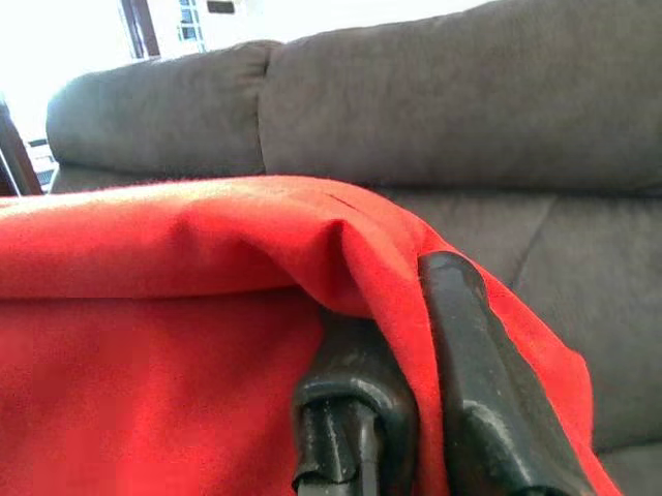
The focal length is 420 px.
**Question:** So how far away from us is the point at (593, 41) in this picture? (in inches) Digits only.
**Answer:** 13.8

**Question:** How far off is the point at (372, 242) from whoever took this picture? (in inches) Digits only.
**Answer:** 2.4

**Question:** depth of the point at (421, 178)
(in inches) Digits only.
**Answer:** 18.6

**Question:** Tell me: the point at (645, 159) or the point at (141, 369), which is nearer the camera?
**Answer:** point at (141, 369)

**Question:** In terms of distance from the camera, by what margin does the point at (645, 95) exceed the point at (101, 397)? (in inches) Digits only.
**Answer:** 9.6

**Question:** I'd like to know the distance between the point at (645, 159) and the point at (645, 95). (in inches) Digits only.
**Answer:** 2.1

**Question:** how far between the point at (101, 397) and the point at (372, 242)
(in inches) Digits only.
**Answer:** 3.0

